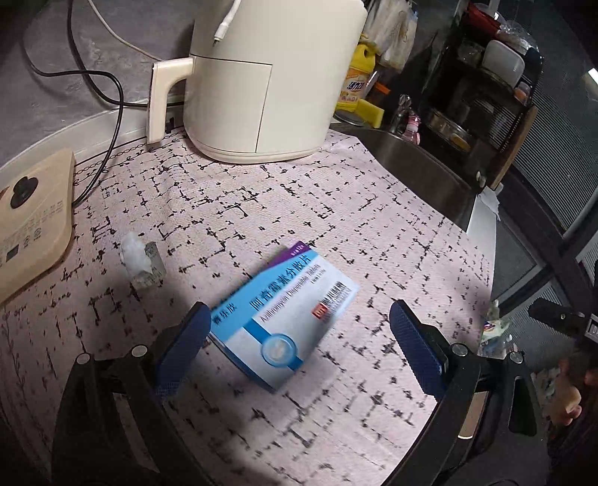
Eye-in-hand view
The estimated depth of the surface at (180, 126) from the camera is 316mm.
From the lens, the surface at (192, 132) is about 259mm away.
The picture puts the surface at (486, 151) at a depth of 456mm.
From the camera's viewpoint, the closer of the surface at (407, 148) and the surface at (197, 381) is the surface at (197, 381).
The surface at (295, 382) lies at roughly 137mm from the camera.
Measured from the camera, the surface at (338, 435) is 115mm away.
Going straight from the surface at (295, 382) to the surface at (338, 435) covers 53mm.
